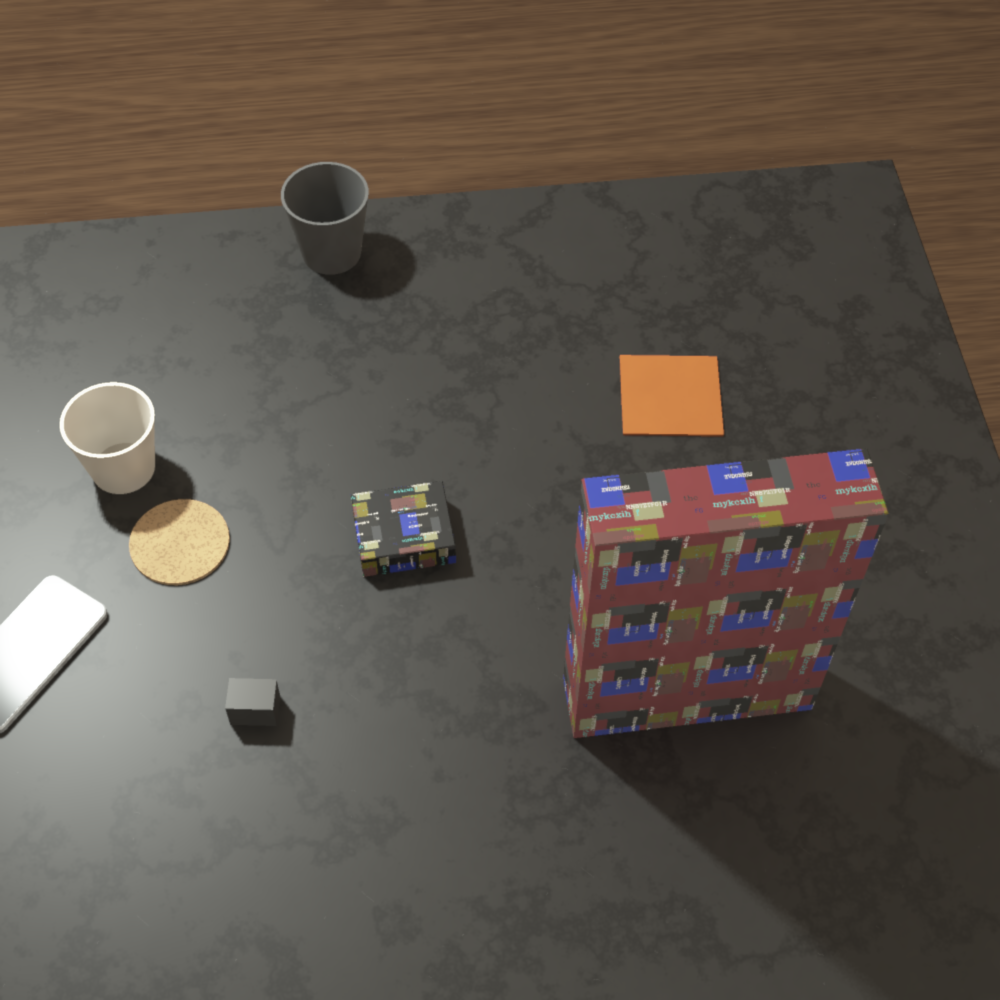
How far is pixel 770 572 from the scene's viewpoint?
3.669 ft

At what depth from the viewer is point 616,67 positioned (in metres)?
2.714

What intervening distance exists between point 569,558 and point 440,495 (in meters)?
0.129

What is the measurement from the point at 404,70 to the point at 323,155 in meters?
0.244

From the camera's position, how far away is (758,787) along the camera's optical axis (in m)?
1.285

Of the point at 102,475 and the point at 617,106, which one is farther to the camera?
the point at 617,106

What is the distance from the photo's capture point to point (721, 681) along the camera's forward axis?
1.255m

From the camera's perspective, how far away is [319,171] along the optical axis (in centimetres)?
156.6

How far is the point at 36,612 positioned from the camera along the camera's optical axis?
1361 mm

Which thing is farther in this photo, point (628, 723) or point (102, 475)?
point (102, 475)

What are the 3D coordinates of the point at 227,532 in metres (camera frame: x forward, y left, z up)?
(1.413, 0.246, -0.029)

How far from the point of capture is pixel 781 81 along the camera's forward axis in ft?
8.851

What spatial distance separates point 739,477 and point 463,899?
409 millimetres

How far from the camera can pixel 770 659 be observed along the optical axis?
1.234m

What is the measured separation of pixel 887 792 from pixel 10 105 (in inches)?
78.74

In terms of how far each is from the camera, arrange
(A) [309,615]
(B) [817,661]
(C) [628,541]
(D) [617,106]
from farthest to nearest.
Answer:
(D) [617,106], (A) [309,615], (B) [817,661], (C) [628,541]

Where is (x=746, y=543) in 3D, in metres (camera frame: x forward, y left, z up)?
(1.080, -0.170, -0.030)
